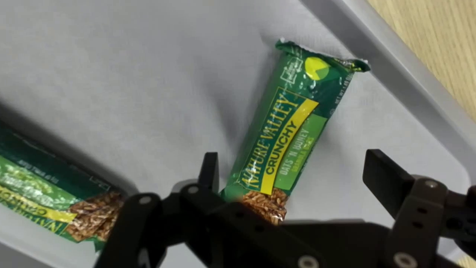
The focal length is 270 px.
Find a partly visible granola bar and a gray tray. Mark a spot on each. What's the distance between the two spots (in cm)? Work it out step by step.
Partly visible granola bar: pixel (48, 192), depth ≈ 16.4 cm
Gray tray: pixel (141, 75), depth ≈ 16.6 cm
Difference in the image plane ≈ 9.0 cm
Depth difference = 16.6 − 16.4 = 0.2 cm
Total distance = √(difference in the image plane² + depth difference²) = √(9.0² + 0.2²) = 9.0 cm
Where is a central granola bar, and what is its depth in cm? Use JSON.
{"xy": [284, 128], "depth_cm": 15.7}
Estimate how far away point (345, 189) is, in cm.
20.6
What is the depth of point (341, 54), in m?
0.169
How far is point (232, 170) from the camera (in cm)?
17.9
